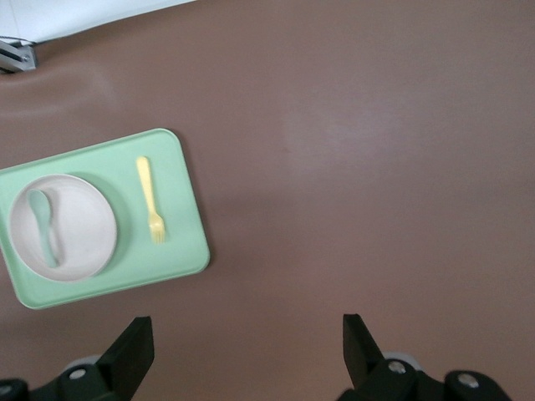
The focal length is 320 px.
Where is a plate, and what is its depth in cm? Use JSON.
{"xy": [79, 230], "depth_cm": 59.2}
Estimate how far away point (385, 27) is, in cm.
53.0
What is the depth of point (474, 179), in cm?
54.8
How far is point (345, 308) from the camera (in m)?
0.584
